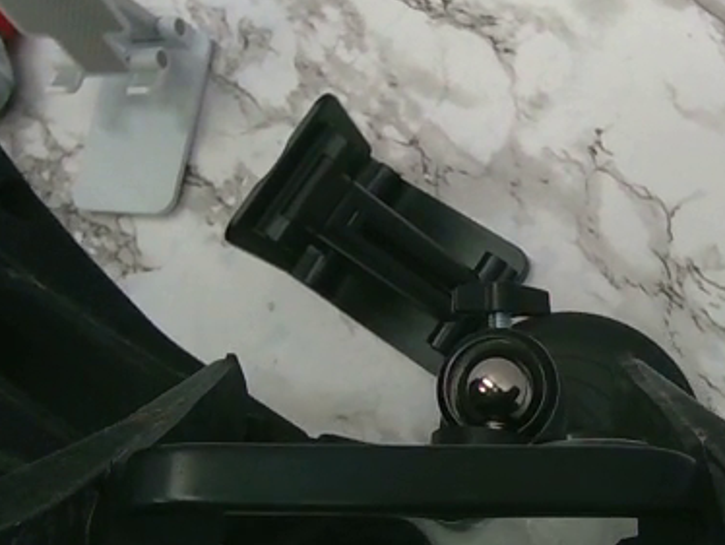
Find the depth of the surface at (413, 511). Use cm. 8.4 centimeters
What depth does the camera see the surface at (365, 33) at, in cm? 41.5 centimeters
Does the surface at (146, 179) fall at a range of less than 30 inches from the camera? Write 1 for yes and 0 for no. 1
